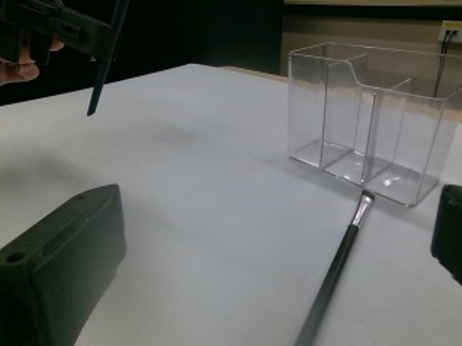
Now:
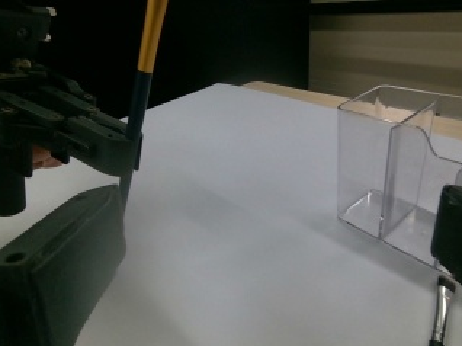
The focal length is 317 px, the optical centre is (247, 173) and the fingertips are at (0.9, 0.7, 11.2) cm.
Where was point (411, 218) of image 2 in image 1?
[348, 156]
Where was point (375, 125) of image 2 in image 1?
[316, 69]
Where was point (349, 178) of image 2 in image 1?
[298, 127]
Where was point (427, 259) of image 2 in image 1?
[356, 181]
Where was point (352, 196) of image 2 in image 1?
[301, 143]
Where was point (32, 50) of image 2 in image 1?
out of view
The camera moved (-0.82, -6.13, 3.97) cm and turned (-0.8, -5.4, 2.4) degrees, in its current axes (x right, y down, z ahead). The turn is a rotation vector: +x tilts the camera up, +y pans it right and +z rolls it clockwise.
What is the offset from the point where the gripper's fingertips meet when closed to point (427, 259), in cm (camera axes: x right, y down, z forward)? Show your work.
Same point in image 1: (356, 181)
Lens distortion: small
Corrected for the turn = (356, 181) rotated by (0.8, 5.4, -2.4) degrees = (391, 171)
Disparity in y = 171 - 259 = -88 px
Pixels from centre = 171 - 173 = -2 px
Depth = (focal length · move down - pixels from centre · move ahead) / disparity = (317 · (-6.13) - (-2) · 3.97) / (-88) = (-1943.21 - (-7.94)) / (-88) = -1935.27 / (-88) = 22.0 cm
Right of the camera = (x - centre x) · depth / focal length = (427 - 247) · 22.0 / 317 = 12.5 cm
Down from the camera = (y - centre y) · depth / focal length = (259 - 173) · 22.0 / 317 = 6.0 cm
From the fingertips = (right, down, depth) - fingertips = (12.5, 6.0, 22.0) - (0.9, 0.7, 11.2) = (11.6, 5.3, 10.8) cm
Would closing now pinch that exact spot? no
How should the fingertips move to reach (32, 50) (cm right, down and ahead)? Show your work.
Same point in image 1: out of view, so can't triangulate
Depth ≈ 20.9 cm
Right of the camera ≈ -14.4 cm
Down from the camera ≈ -8.3 cm
From the fingertips = (right, down, depth) - fingertips = (-14.4, -8.3, 20.9) - (0.9, 0.7, 11.2) = (-15.3, -9.0, 9.7) cm
Would closing now pinch that exact spot? no
